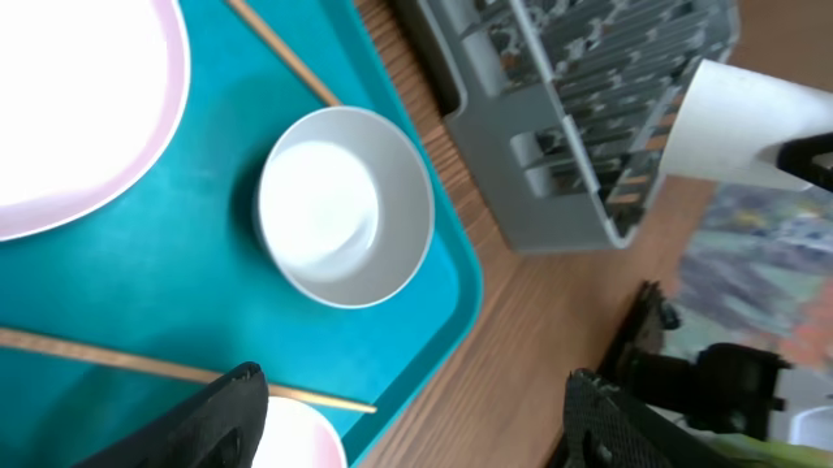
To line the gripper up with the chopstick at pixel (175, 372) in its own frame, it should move 0.13 meters to the left and 0.10 meters down.
